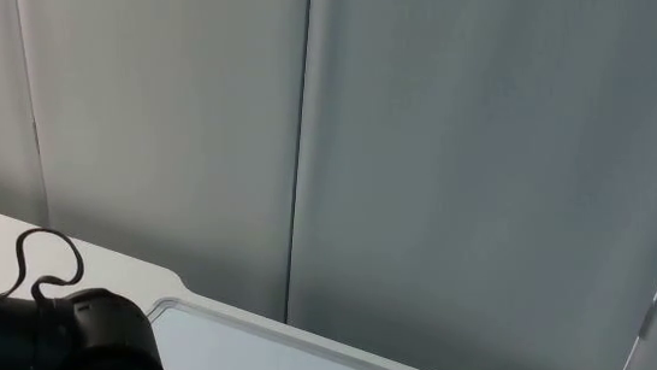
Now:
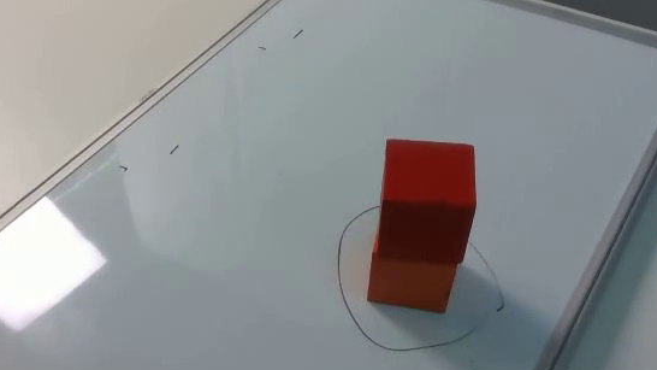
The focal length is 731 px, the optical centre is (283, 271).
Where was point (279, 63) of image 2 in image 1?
out of view
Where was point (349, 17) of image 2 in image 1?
[184, 366]
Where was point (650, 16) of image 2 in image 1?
[432, 352]
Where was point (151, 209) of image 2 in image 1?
out of view
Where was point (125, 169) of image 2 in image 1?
out of view
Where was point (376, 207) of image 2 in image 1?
out of view
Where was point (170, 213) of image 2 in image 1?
out of view
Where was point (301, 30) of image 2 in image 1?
out of view
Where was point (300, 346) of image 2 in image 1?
out of view
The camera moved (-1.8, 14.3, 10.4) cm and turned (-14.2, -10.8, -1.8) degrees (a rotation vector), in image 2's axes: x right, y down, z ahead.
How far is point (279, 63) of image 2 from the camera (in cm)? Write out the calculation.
Match in image 1: out of view, so can't triangulate
Estimated depth: about 65.2 cm
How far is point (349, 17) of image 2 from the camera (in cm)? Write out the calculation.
Match in image 1: (184, 366)
Lens distortion: small
With the camera's turn undone = (184, 366) rotated by (14.2, 10.8, 1.8) degrees = (323, 182)
Shift in y = 182 - 17 = 165 px
Pixels from centre = 182 - 271 = -89 px
Depth = (focal length * move down - pixels from centre * move ahead) / shift = (731 * 14.3 - (-89) * 10.4) / 165 = (10453.3 - (-925.6)) / 165 = 11378.9 / 165 = 69.0 cm
